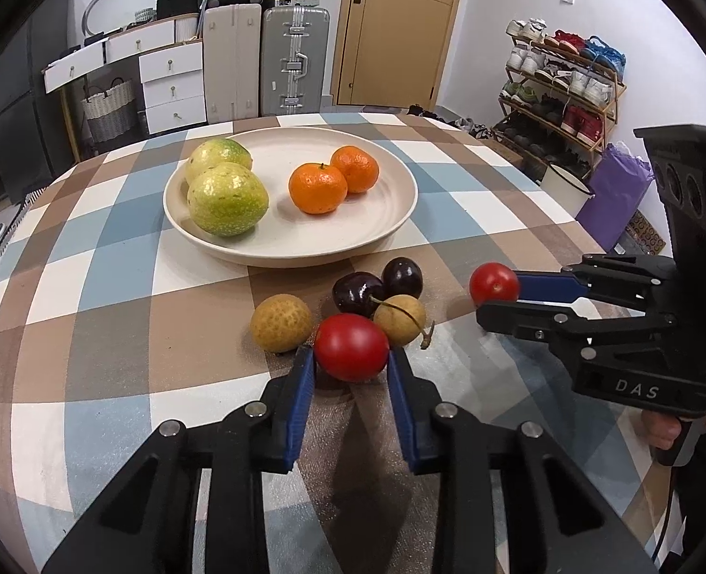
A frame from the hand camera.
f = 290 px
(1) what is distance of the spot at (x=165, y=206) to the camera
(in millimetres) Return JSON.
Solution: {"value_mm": 187}
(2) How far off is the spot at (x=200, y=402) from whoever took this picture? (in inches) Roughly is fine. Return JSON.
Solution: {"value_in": 5}
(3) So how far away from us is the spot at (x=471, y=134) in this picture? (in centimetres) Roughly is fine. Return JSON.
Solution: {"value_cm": 184}
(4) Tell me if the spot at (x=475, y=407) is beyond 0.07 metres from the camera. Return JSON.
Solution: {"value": true}
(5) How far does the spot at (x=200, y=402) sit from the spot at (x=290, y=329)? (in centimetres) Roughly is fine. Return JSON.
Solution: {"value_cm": 7}
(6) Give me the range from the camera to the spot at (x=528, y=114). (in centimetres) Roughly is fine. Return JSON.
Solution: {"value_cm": 134}
